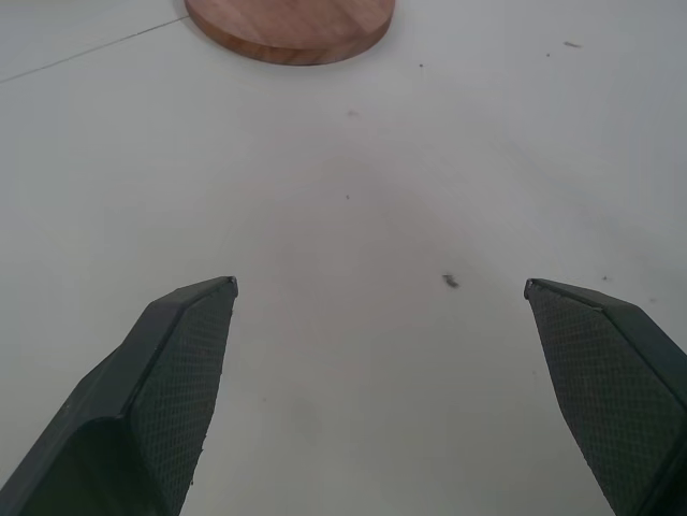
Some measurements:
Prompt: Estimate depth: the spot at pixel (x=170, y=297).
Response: About 3.2 inches.

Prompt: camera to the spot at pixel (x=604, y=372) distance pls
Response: About 2.9 inches.

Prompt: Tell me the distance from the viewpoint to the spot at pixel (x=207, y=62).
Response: About 9.0 inches.

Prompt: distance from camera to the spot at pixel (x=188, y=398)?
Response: About 2.8 inches.

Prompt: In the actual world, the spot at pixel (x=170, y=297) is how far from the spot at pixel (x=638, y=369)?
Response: About 3.2 inches.

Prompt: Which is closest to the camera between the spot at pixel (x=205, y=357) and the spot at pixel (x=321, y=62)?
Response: The spot at pixel (x=205, y=357).

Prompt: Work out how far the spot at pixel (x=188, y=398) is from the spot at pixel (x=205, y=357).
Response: About 0.4 inches.

